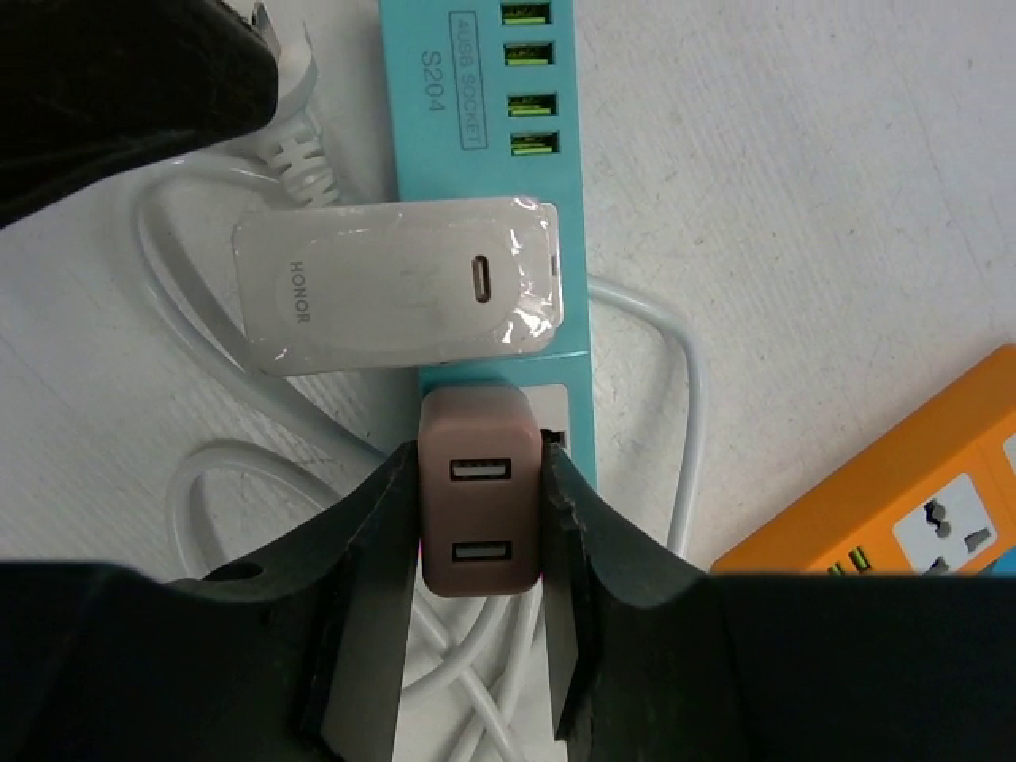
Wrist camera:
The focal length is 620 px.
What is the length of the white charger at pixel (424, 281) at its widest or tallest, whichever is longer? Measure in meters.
Approx. 0.054 m.

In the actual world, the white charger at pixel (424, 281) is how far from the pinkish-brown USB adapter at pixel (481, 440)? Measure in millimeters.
Approx. 34 mm.

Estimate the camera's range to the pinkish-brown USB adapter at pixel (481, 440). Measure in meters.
Approx. 0.123 m.

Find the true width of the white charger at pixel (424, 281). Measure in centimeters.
Approx. 2.8 cm.

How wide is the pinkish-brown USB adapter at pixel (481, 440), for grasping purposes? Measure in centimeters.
Approx. 2.1 cm.

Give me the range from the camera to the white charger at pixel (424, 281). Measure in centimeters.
Approx. 10.7 cm.

